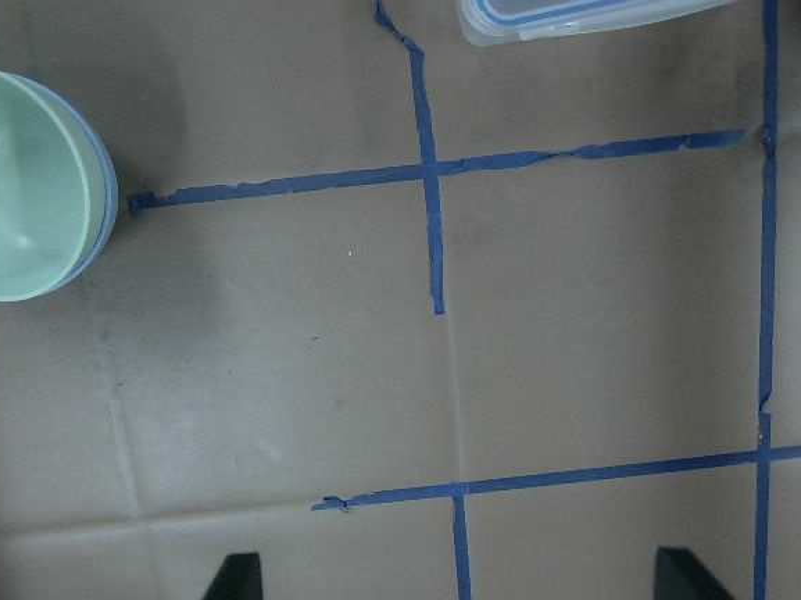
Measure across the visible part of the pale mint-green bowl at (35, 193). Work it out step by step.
Real size ≈ 12.3 cm
Edge pixels: (36, 85), (36, 295)
Size in the image = 295 − 85 = 210 px
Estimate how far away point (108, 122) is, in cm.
43.3
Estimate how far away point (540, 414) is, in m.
0.484
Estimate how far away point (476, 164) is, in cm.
44.4
